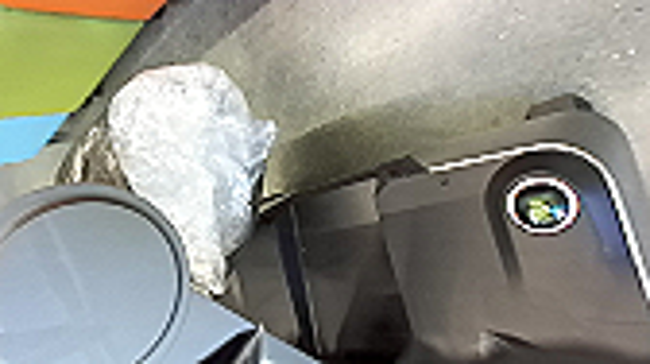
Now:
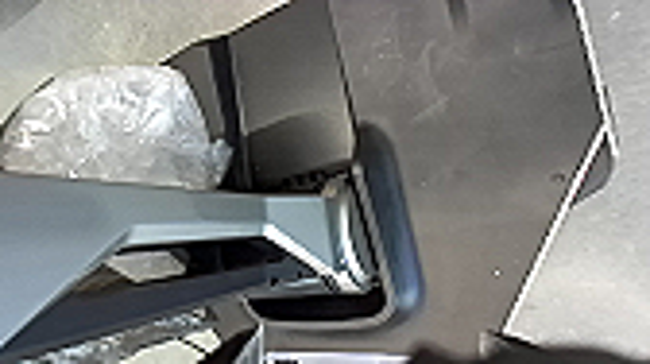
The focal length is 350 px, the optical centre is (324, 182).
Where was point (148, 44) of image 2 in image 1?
hidden
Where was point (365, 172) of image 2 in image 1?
out of view
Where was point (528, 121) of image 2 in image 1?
out of view
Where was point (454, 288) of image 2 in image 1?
out of view
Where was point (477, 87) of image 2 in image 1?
[536, 340]
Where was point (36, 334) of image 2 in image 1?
out of view
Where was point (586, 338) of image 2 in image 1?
out of view
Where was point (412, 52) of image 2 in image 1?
[463, 287]
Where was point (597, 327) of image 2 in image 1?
out of view
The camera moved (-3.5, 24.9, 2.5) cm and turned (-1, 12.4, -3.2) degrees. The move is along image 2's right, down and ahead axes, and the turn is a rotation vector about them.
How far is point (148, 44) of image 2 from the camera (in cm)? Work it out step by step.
Same point in image 1: hidden, so can't triangulate
Estimated depth ≈ 86.9 cm
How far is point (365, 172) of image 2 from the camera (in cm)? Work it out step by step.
Same point in image 1: out of view, so can't triangulate
Estimated depth ≈ 36.8 cm
